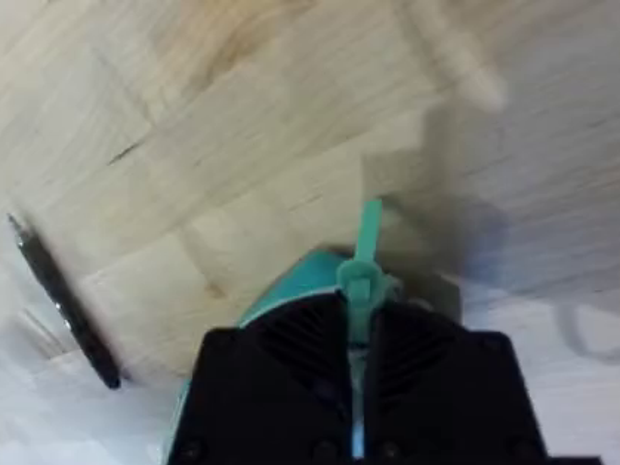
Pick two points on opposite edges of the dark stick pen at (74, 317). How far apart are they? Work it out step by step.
Real size ≈ 14.1 cm
Opposite edges: (13, 216), (117, 387)
Size in the image = √((117 - 13)² + (387 - 216)²) = 200 px
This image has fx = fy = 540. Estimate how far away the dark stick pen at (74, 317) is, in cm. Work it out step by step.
Depth = focal length · real size / size in the image = 540 · 14.1 / 200 = 38.1 cm
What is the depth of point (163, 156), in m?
0.258
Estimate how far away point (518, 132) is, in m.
0.183
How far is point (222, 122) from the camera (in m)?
0.232
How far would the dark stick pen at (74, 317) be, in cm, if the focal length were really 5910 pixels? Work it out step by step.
Depth = focal length · real size / size in the image = 5910 · 14.1 / 200 = 416.7 cm
